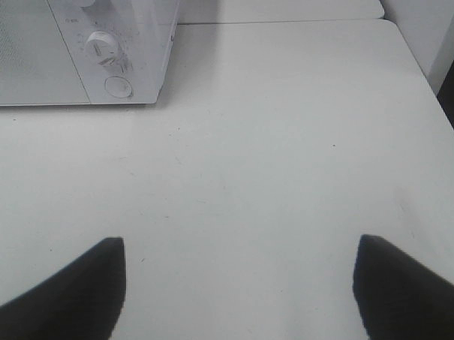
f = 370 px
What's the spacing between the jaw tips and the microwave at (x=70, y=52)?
About 435 mm.
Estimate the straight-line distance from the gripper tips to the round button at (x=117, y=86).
About 436 mm.
